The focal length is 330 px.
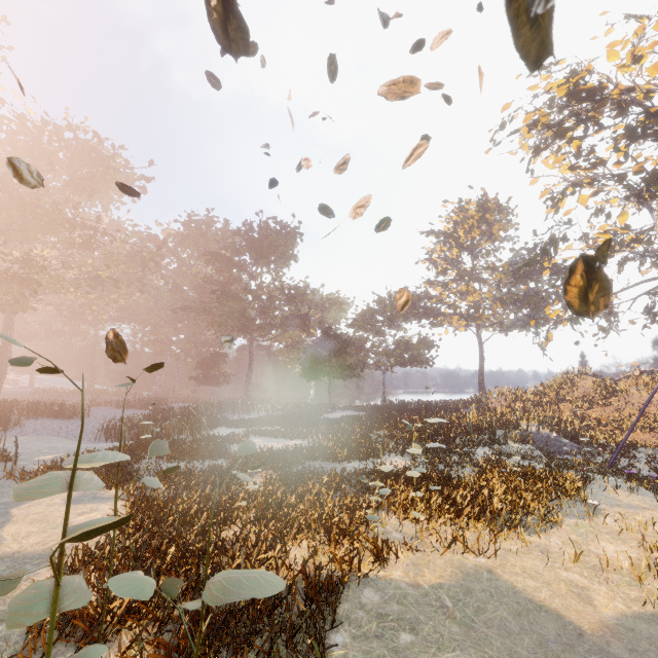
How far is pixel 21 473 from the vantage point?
33.0ft

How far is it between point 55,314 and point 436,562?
7546cm

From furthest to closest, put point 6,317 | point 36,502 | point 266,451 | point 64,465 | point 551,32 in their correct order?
point 6,317 > point 266,451 > point 36,502 > point 64,465 > point 551,32

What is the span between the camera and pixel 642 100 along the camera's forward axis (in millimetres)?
20688

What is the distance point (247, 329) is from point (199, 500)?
3802cm

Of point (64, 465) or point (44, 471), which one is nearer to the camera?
point (64, 465)

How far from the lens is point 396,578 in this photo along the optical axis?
205 inches

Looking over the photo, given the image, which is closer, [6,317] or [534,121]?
[534,121]

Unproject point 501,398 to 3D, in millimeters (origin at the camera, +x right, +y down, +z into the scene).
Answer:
(17568, 7080, 33562)

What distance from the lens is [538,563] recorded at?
19.1 ft

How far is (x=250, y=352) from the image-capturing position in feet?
158

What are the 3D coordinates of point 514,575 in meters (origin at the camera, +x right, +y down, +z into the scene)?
(3.09, 4.10, 5.48)

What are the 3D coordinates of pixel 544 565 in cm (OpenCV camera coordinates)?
(378, 416, 578)

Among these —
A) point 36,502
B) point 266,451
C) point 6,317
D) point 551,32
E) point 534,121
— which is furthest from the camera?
point 6,317

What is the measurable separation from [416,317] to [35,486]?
49.0 m

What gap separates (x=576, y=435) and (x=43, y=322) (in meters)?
74.9

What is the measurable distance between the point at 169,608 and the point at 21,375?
99525 millimetres

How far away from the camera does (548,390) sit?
102 feet

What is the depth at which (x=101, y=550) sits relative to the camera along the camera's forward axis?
5.64 meters

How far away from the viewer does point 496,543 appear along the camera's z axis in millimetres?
6465

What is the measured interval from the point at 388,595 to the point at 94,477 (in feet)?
15.1

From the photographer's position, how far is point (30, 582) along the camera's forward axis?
4.99 m

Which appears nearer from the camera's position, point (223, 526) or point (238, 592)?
point (238, 592)
